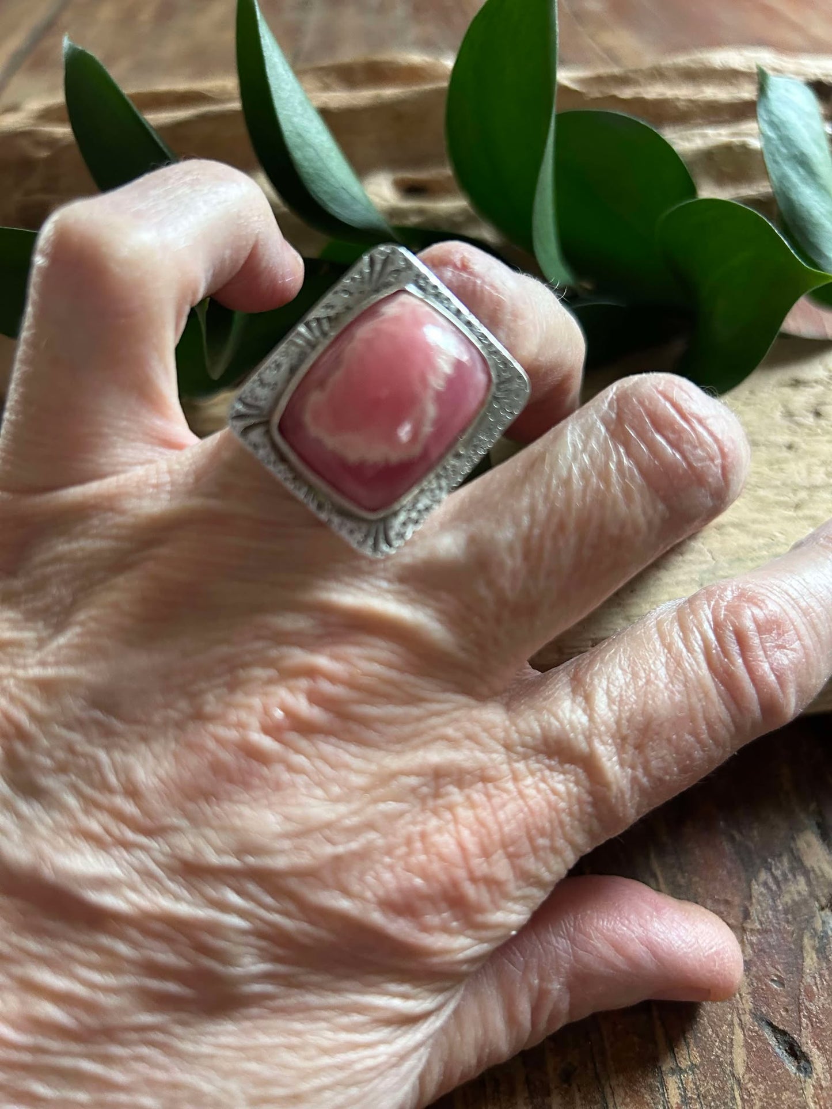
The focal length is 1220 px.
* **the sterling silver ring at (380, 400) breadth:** 2.8 cm
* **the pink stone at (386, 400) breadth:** 2.0 cm
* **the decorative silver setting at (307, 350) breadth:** 3.0 cm
